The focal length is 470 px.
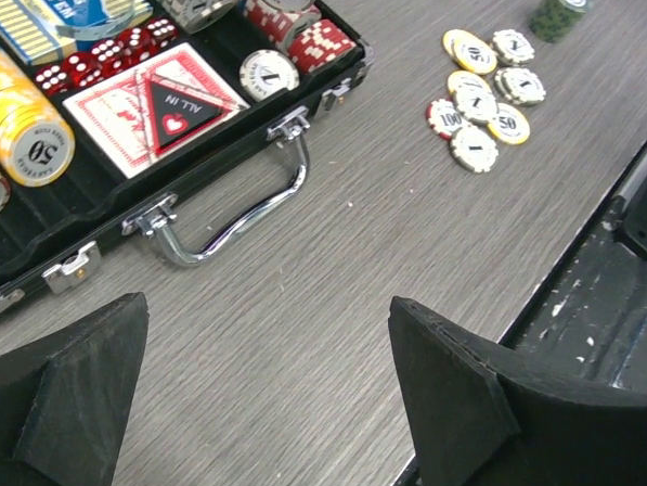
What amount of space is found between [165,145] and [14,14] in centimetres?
13.0

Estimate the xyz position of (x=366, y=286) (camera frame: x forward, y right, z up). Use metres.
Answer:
(0.293, 0.026, -0.027)

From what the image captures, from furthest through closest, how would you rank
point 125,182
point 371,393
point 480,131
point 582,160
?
point 582,160
point 480,131
point 371,393
point 125,182

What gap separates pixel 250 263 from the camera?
0.275 metres

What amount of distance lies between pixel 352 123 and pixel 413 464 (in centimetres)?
22.7

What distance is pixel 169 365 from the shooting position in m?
0.237

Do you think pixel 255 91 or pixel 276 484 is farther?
pixel 255 91

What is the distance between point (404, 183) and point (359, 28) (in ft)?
0.489

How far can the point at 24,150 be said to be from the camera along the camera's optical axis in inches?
8.76

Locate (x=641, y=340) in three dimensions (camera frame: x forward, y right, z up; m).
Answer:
(0.337, 0.213, -0.066)

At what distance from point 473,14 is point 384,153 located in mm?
203

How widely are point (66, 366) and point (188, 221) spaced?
0.633ft

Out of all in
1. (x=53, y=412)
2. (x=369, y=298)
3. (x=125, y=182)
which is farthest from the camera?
(x=369, y=298)

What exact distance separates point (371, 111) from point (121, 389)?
0.948ft

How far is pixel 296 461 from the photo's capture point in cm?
23.7

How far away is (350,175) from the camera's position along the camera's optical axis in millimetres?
325

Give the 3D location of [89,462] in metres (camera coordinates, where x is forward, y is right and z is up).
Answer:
(0.098, -0.052, -0.049)

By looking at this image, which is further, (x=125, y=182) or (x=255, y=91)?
(x=255, y=91)

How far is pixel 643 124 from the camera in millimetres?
452

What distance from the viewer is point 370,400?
263mm

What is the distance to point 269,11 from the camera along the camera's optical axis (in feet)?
1.025

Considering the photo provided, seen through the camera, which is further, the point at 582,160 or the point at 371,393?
the point at 582,160

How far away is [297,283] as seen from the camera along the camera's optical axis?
0.279m
